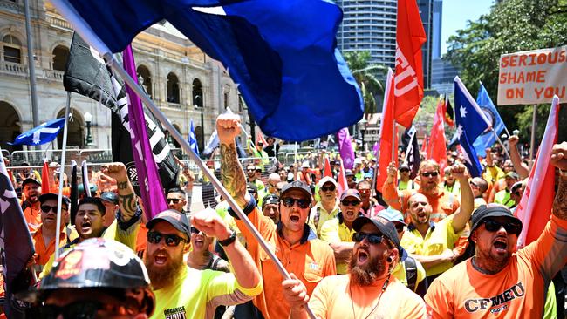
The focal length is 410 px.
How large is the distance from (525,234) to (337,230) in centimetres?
175

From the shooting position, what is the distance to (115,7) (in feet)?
7.86

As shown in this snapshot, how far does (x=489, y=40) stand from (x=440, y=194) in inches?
921

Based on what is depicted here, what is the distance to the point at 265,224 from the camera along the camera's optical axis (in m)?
3.47

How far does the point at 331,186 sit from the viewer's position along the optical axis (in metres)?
5.44

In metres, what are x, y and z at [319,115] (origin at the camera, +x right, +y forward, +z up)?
(0.24, 2.70, 0.29)

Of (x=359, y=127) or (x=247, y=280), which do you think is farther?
(x=359, y=127)

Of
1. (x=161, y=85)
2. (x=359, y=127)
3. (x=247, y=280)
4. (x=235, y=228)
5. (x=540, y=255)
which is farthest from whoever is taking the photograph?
(x=359, y=127)

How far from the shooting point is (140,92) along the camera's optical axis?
2127 mm

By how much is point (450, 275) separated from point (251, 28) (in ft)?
6.90

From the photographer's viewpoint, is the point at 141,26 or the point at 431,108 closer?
the point at 141,26

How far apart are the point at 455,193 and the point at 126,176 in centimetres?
491

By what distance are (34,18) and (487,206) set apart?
32.7 meters

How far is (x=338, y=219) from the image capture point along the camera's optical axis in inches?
181

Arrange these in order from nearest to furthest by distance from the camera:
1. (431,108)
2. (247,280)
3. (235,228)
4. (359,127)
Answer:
(247,280), (235,228), (359,127), (431,108)

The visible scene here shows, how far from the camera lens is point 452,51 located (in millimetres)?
35094

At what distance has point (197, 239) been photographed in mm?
3625

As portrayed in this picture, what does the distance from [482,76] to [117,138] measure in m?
25.9

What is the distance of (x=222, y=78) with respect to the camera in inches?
1921

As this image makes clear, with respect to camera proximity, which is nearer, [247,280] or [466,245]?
[247,280]

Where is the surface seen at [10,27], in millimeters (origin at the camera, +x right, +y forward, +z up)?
(-18268, 27297, 8856)

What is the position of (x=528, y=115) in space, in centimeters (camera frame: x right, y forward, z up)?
(1364, 2270, 246)

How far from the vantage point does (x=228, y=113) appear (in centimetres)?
298
